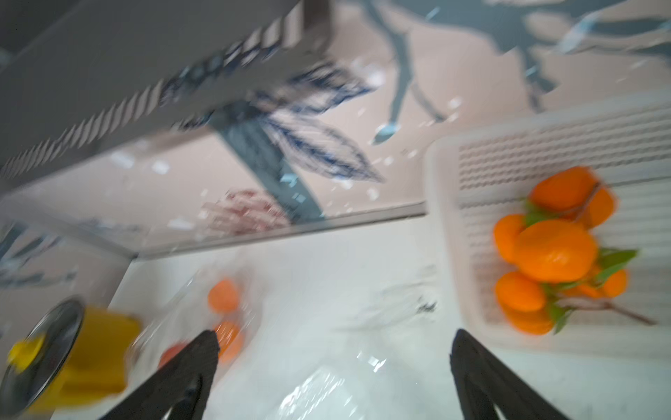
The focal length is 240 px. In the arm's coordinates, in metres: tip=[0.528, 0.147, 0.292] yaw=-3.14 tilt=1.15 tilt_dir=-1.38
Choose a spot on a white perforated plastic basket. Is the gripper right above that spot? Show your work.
White perforated plastic basket: at (485, 167)
Spot straight below the gripper: (416, 382)
Offset right in the picture ≈ 0.154 m
Offset up in the picture ≈ 0.240 m
Picture right, in the arm's axes = (cos(yaw), sin(yaw)) = (cos(-3.14), sin(-3.14)) = (-1.000, -0.002)
Picture up, in the arm's axes = (-sin(yaw), cos(yaw)) = (0.002, -1.000)
Move = offset right * picture right + offset up * picture up = 0.154 * (-1.000, -0.002) + 0.240 * (0.002, -1.000) = (-0.154, -0.240) m
Goal = tip + move = (0.528, 0.147) + (-0.154, -0.240) = (0.374, -0.093) m
Distance to move = sqrt((-0.154)^2 + (-0.240)^2) = 0.285 m
Lined up (within 0.02 m)? 0.285 >= 0.02, so no
